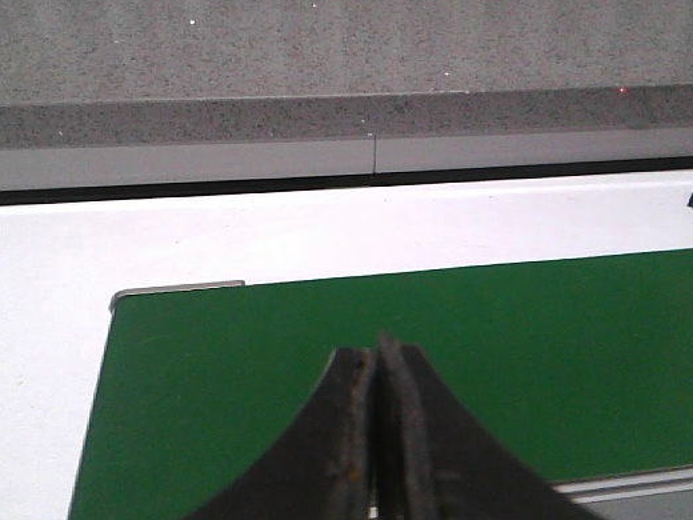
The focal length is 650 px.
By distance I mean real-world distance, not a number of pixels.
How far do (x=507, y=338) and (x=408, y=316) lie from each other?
0.192 feet

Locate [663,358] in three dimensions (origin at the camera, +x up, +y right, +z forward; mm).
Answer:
(-55, 177, 363)

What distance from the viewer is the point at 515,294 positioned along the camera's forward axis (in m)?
0.402

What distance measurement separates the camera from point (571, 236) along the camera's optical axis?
547 millimetres

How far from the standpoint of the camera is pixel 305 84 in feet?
1.788

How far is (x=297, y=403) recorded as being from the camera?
34.7 centimetres

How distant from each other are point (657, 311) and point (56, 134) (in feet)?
1.536

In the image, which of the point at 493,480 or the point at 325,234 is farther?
the point at 325,234

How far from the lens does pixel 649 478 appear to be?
314 mm

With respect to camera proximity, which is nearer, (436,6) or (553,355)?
(553,355)

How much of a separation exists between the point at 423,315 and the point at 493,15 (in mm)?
397

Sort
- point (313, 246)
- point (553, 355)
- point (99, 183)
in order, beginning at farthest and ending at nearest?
point (99, 183) → point (313, 246) → point (553, 355)

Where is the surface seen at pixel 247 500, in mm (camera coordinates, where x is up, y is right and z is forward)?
(-24, -10, 66)

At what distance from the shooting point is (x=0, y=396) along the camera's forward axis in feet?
1.422

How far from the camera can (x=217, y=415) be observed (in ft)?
1.121

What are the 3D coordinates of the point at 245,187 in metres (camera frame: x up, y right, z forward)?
(0.067, -0.093, 0.606)

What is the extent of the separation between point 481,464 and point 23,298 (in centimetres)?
49.4

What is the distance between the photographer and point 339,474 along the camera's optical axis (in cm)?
7.2

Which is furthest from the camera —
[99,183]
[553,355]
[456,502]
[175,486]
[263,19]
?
[263,19]

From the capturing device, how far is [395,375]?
10.3 cm

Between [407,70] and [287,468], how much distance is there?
53.0 centimetres

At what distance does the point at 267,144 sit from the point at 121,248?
149 millimetres

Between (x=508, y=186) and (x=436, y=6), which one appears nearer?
(x=508, y=186)
